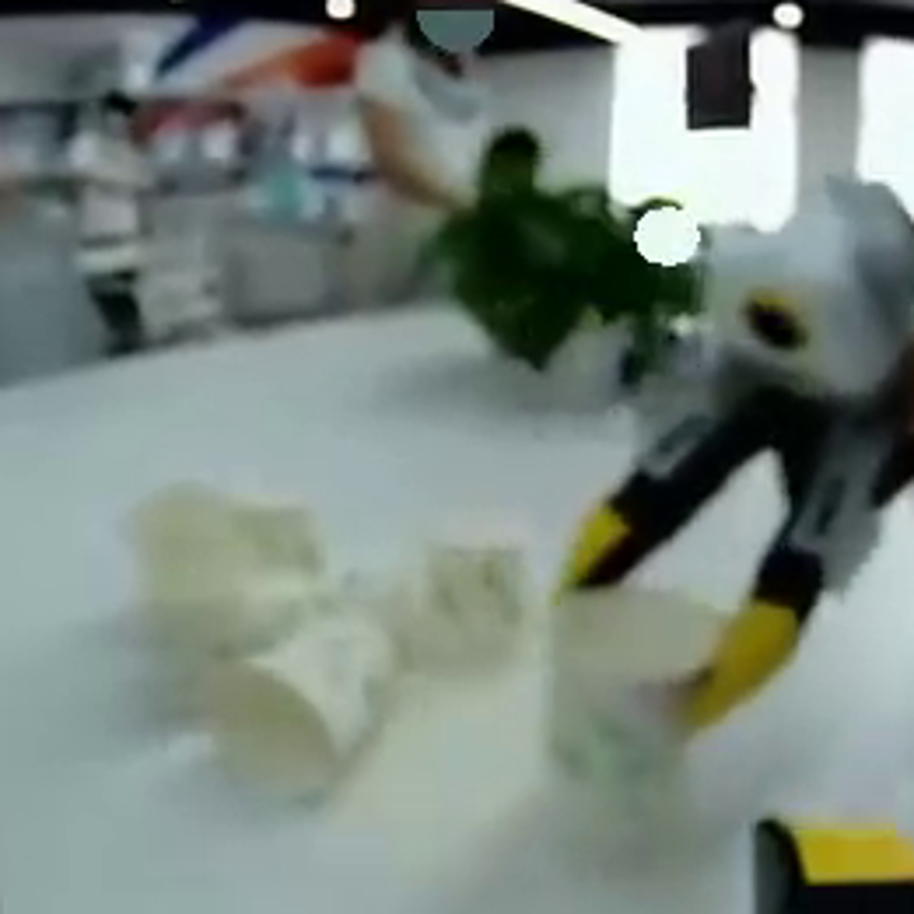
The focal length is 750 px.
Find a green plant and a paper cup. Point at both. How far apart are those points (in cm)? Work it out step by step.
Green plant: pixel (541, 264), depth ≈ 78.1 cm
Paper cup: pixel (299, 705), depth ≈ 34.1 cm
Offset in the image plane ≈ 43.4 cm
Depth offset = 78.1 − 34.1 = 44.0 cm
Straight-line distance = √(offset in the image plane² + depth offset²) = √(43.4² + 44.0²) = 61.8 cm
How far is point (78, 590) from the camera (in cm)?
51.9
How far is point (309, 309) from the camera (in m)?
2.90
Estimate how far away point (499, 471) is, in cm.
72.3
